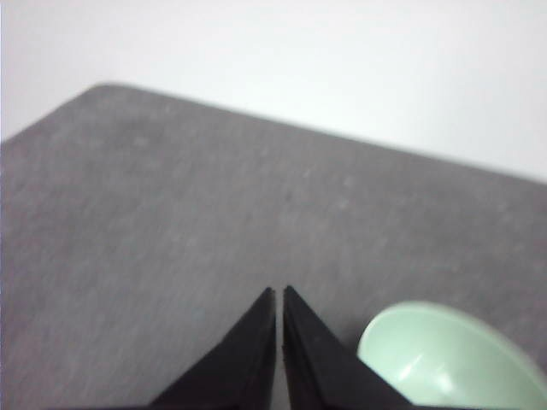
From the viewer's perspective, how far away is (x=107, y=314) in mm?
292

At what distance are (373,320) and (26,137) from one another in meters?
0.47

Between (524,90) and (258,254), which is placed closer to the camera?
(258,254)

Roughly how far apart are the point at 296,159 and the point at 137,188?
262mm

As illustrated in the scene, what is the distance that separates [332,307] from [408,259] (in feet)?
0.47

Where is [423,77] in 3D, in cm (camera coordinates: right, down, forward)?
(25.7, -23.0, 69.8)

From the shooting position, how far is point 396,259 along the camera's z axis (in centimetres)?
44.6

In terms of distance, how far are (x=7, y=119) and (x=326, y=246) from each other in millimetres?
681

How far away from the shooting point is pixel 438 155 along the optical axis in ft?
2.55

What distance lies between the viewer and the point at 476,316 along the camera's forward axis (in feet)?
1.29

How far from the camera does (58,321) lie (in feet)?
0.91

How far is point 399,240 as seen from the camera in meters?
0.48

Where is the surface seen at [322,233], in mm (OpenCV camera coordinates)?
(50, 33, 454)

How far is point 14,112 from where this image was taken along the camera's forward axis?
734 mm

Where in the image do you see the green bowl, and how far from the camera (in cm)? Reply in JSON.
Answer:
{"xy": [449, 359], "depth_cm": 30.2}

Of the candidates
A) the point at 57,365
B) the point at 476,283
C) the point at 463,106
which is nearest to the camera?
the point at 57,365

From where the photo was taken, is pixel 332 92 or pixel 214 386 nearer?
pixel 214 386

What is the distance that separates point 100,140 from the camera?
20.53 inches
